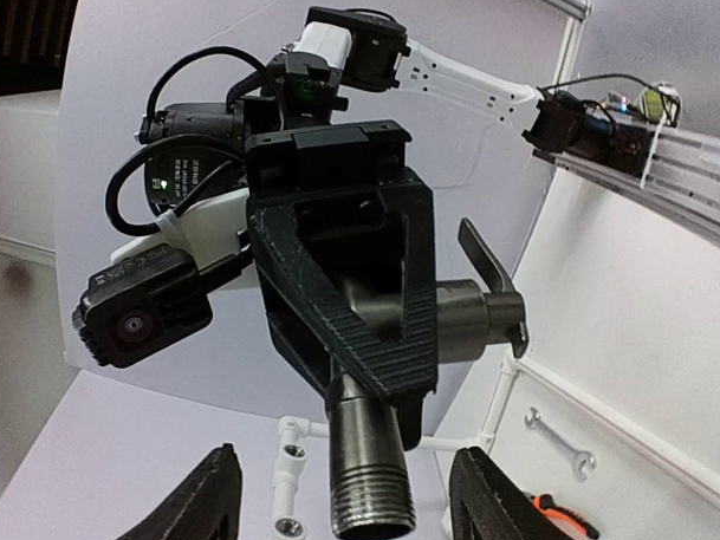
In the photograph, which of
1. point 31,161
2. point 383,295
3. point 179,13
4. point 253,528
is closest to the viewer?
point 383,295

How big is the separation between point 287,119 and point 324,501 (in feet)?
2.556

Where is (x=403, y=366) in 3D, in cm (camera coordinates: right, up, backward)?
(1.1, -2.5, -10.2)

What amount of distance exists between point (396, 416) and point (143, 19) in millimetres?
775

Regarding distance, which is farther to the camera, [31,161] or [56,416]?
[31,161]

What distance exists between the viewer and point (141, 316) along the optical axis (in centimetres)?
13.5

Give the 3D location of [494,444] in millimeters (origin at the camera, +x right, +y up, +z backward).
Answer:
(254, -328, -679)

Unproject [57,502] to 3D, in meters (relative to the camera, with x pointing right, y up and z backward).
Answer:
(-0.573, -0.449, -0.525)

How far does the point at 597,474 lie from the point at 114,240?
0.931 m

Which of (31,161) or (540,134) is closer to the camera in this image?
(540,134)

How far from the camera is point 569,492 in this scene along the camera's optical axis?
45.4cm

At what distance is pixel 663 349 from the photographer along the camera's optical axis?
0.373 m

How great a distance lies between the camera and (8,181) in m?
1.132

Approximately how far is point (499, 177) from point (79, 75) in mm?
840

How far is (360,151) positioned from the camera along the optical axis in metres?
0.147

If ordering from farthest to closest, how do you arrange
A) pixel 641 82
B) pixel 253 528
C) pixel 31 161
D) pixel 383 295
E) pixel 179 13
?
pixel 31 161 → pixel 253 528 → pixel 179 13 → pixel 641 82 → pixel 383 295

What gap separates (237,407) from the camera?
91.9cm

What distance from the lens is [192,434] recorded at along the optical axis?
31.99 inches

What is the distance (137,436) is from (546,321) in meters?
0.864

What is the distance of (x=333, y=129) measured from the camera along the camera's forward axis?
0.490 ft

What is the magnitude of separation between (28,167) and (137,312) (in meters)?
1.583

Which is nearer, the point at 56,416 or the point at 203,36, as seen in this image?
the point at 203,36

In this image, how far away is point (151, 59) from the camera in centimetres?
58.6
